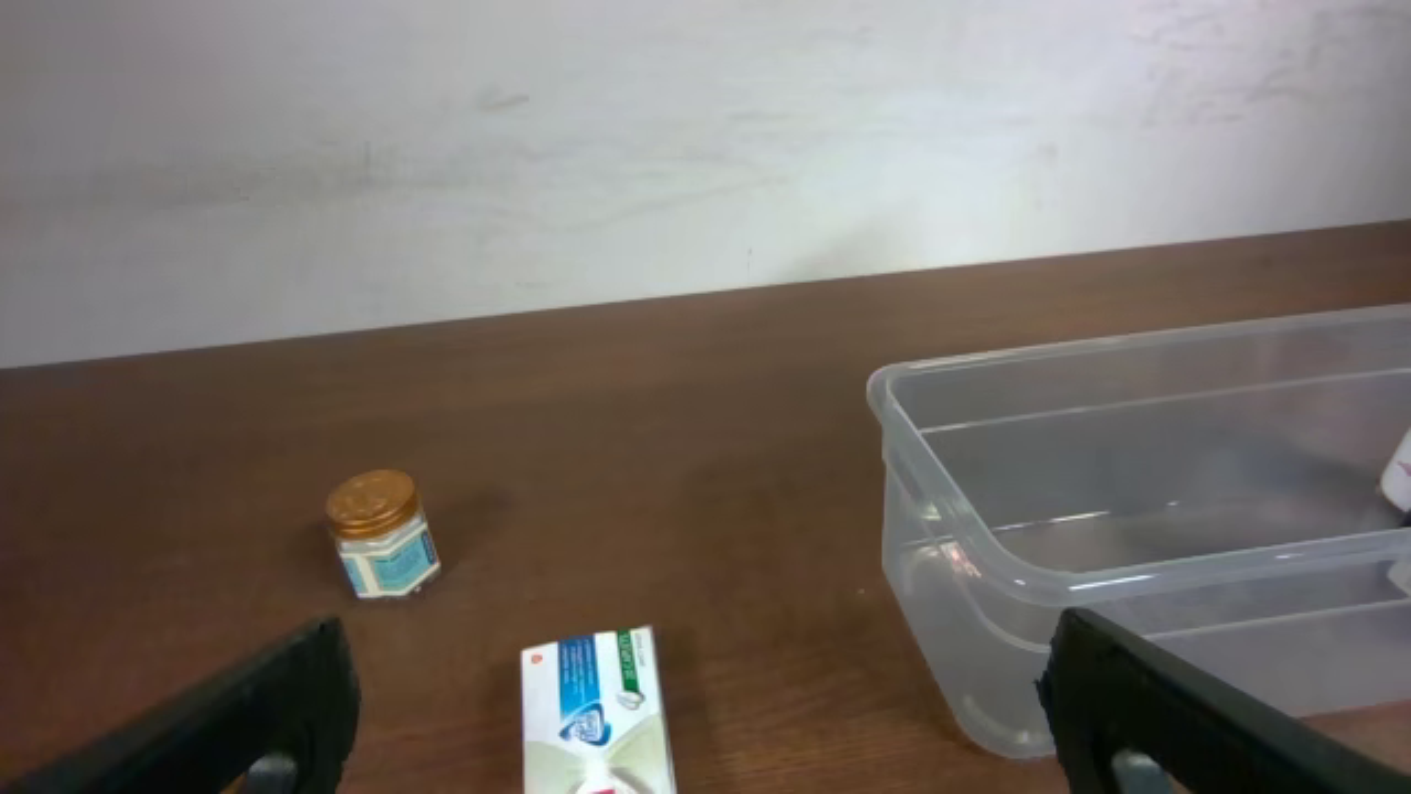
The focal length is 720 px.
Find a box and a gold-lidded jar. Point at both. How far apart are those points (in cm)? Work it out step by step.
Box: at (589, 684), depth ≈ 25.6 cm
Gold-lidded jar: at (380, 528), depth ≈ 31.0 cm
Gap in the image plane ≈ 11.0 cm
Depth gap = 31.0 - 25.6 = 5.4 cm
Total distance = √(gap in the image plane² + depth gap²) = √(11.0² + 5.4²) = 12.3 cm
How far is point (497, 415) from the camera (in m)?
0.47
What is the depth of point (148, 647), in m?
0.32
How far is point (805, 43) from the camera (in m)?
0.54
